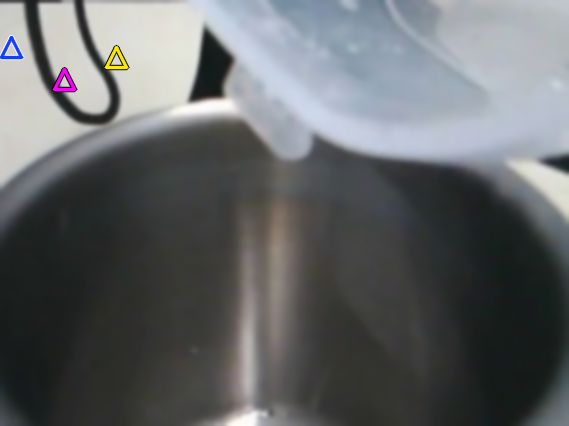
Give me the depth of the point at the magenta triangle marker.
40.6 centimetres
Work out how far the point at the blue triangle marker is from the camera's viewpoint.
44.6 centimetres
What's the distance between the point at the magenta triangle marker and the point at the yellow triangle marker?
4.5 centimetres
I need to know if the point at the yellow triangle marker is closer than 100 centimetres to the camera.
yes
